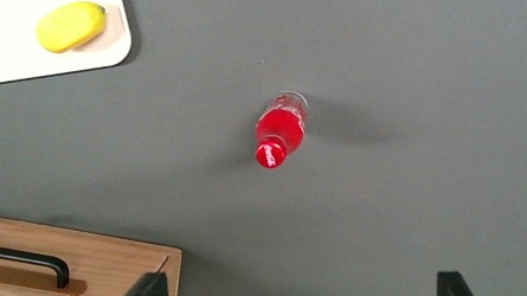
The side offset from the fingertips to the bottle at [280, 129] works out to 0.037 meters to the left.
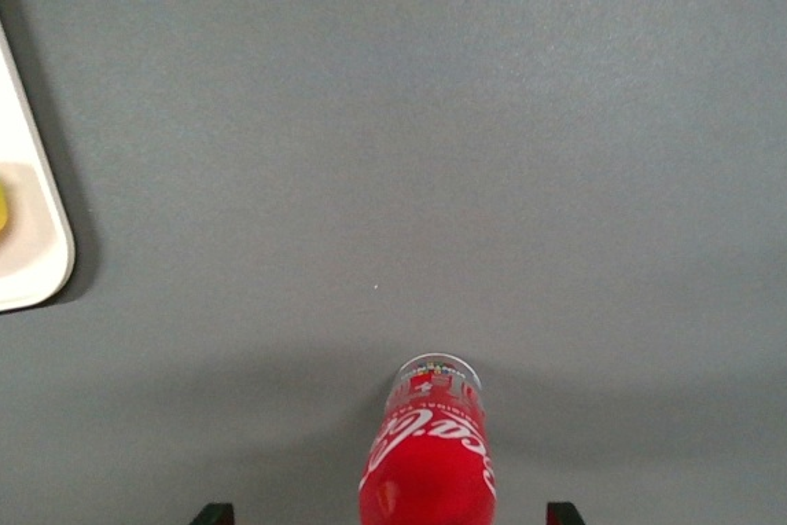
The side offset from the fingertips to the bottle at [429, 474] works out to 0.013 meters to the right.
